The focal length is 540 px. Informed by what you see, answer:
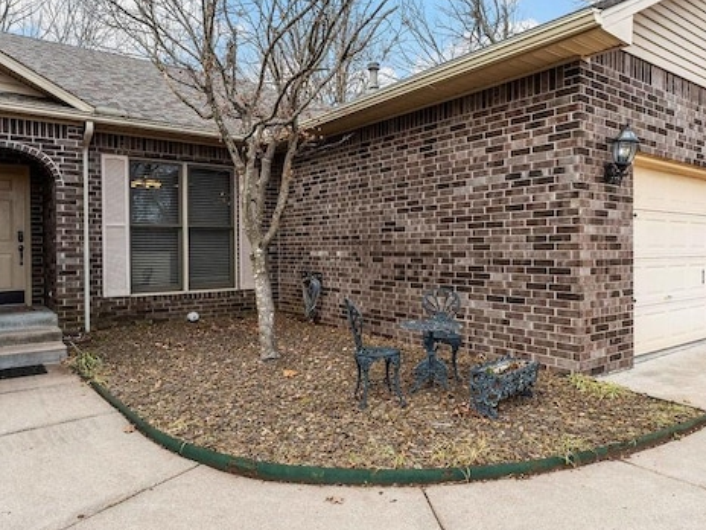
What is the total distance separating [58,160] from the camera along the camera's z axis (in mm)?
7132

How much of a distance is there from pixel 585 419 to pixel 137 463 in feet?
10.3

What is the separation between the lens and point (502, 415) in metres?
4.10

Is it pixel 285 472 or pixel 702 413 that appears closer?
pixel 285 472

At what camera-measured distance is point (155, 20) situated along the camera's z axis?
580 centimetres

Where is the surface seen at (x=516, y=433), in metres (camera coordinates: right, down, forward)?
(1.13, 1.16, 3.75)

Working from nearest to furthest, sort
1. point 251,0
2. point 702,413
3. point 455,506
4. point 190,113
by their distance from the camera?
point 455,506 < point 702,413 < point 251,0 < point 190,113

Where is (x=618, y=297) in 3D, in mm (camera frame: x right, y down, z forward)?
(2679, 329, 5445)

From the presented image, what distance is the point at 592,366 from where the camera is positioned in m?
5.19

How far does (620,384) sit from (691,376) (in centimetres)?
92

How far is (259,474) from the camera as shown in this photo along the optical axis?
332 cm

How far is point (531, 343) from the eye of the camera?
5450mm

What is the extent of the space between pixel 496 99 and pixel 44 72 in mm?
6908

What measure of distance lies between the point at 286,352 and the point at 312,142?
3.61 metres

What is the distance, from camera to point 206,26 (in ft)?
17.9

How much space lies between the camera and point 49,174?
717cm

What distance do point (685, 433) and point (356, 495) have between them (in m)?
2.53

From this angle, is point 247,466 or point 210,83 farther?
point 210,83

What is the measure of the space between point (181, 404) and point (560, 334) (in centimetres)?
349

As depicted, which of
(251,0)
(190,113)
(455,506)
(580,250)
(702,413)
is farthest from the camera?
(190,113)

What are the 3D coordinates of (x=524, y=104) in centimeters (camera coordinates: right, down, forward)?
(172, -161, 542)

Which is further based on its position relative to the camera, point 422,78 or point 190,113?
point 190,113

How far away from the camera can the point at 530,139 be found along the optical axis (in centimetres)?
536
